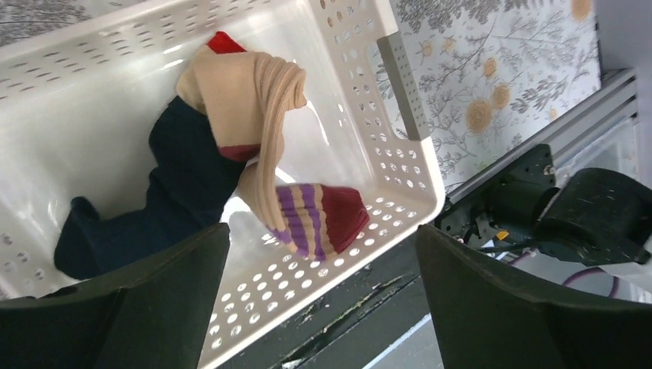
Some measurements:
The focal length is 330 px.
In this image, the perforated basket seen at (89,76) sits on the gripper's left.
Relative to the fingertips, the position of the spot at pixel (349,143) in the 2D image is higher.
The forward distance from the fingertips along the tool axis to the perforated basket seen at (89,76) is 119 millimeters.
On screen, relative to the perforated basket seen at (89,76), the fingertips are lower.
